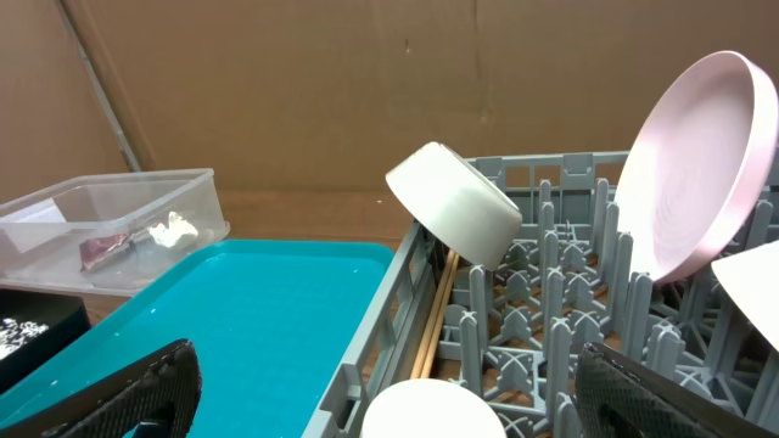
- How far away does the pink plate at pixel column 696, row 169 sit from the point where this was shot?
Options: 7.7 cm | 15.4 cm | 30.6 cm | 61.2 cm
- 30.6 cm
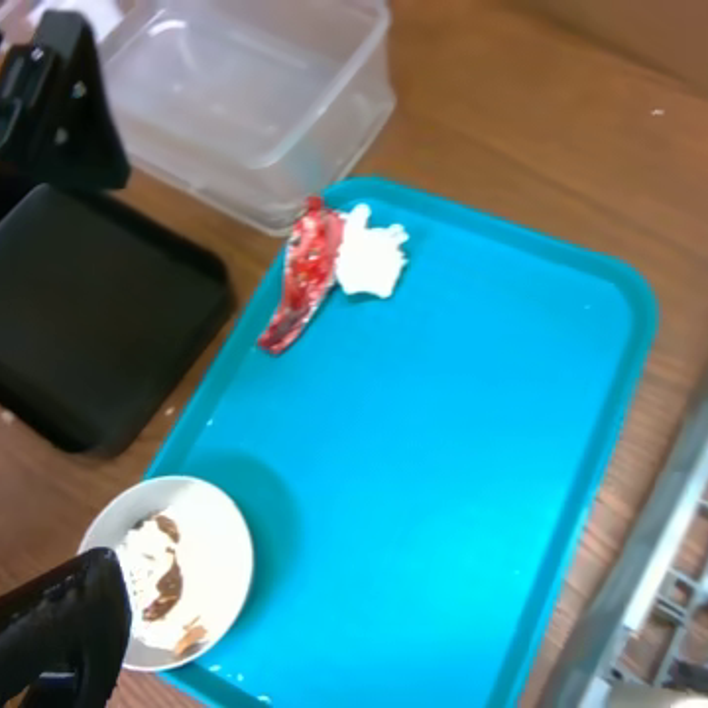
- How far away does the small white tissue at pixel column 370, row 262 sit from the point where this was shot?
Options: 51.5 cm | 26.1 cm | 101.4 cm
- 51.5 cm
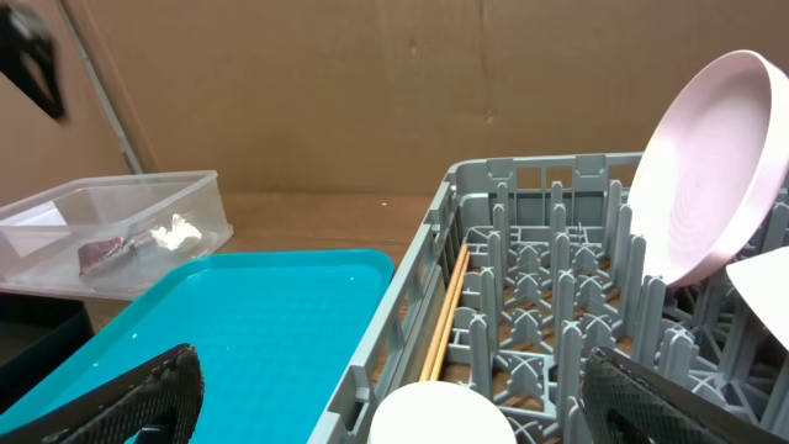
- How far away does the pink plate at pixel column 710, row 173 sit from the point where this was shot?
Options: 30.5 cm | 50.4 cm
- 30.5 cm
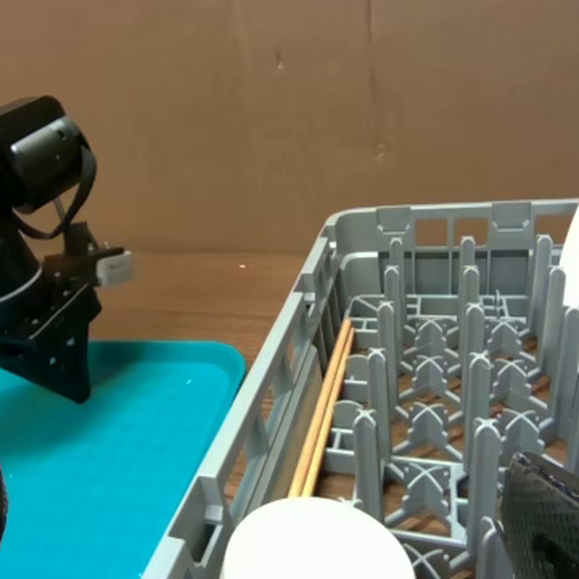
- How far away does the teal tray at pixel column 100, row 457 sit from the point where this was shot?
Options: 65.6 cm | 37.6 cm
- 37.6 cm
